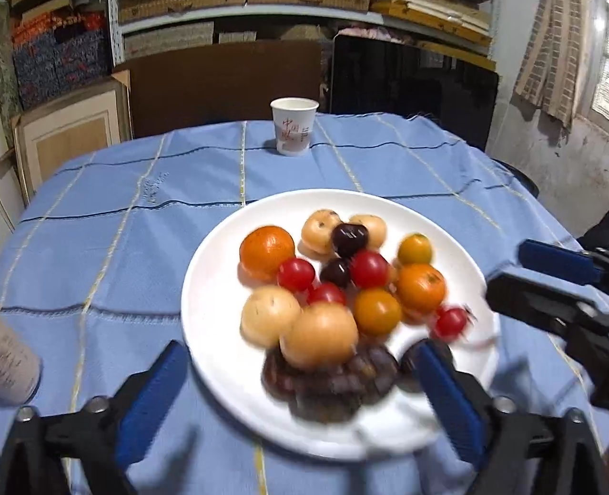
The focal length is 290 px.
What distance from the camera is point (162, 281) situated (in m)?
0.252

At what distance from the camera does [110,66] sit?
2.917 feet

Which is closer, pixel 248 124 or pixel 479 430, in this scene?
pixel 479 430

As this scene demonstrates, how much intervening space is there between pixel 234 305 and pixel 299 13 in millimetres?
1272

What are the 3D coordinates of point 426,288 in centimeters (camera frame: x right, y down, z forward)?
(9.4, 3.0, 21.1)

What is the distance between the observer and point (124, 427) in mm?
57

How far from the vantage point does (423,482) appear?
0.138 meters

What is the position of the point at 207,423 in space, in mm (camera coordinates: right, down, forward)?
(-66, 118, 164)

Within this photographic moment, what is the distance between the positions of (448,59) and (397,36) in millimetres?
273

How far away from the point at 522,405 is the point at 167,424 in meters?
0.283

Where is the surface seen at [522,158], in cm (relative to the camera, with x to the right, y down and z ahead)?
(122.8, -52.1, 126.2)

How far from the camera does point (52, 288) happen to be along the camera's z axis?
228 mm

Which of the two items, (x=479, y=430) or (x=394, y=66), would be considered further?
(x=394, y=66)

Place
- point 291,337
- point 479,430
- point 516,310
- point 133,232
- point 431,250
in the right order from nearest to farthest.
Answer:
point 479,430
point 516,310
point 291,337
point 431,250
point 133,232

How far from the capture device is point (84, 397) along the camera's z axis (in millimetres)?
158

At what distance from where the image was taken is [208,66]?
99.4 cm

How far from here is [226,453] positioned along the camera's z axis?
0.494 ft

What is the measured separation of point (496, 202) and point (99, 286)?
21.56 inches

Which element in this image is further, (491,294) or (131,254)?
(131,254)

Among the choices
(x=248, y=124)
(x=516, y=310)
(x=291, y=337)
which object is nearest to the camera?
(x=516, y=310)

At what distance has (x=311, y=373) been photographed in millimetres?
159

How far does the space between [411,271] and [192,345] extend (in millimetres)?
171

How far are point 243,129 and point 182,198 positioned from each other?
0.238 m
